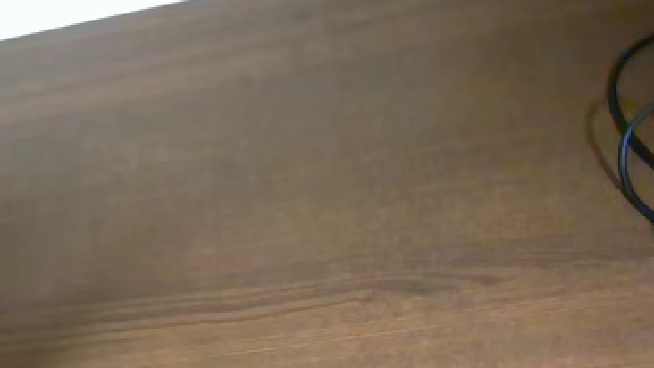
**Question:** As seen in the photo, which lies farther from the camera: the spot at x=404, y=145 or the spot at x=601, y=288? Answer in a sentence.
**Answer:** In this photo, of the spot at x=404, y=145 and the spot at x=601, y=288, the more distant one is the spot at x=404, y=145.

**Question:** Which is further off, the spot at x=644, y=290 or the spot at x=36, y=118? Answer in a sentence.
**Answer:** Of the spot at x=644, y=290 and the spot at x=36, y=118, the one sitting further away is the spot at x=36, y=118.

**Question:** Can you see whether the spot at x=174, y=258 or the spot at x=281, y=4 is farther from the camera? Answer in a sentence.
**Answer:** As for the spot at x=174, y=258 and the spot at x=281, y=4, the farther away is the spot at x=281, y=4.

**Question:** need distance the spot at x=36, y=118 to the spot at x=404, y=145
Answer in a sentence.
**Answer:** Going straight from the spot at x=36, y=118 to the spot at x=404, y=145 covers 38.3 cm.

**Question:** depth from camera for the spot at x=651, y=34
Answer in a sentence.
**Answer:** Looking through the camera, the spot at x=651, y=34 is about 62.3 cm away.

